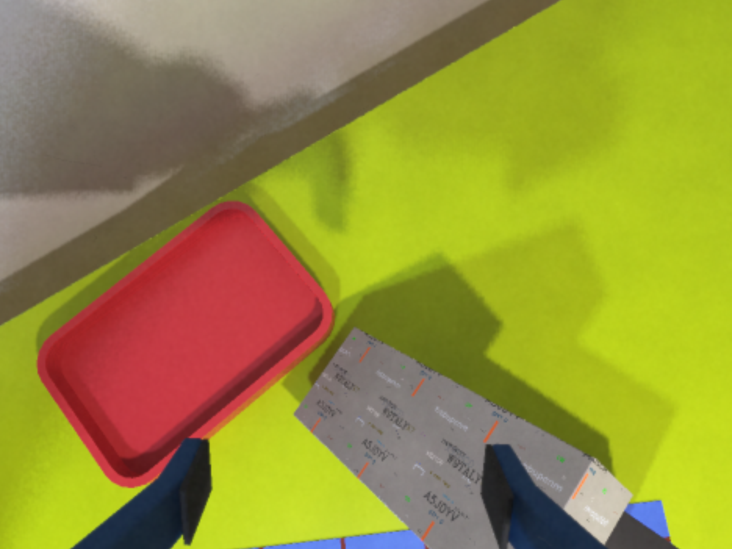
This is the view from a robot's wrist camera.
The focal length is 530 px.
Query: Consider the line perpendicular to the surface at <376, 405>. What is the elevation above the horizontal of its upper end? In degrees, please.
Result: 44 deg
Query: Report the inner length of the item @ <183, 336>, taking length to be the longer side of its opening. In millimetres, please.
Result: 179 mm
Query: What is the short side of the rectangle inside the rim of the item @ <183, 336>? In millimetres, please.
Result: 115 mm
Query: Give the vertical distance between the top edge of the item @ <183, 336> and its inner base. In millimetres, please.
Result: 19 mm
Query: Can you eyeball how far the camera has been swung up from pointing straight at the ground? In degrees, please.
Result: 14 deg
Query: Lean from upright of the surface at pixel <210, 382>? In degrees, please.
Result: 90 deg
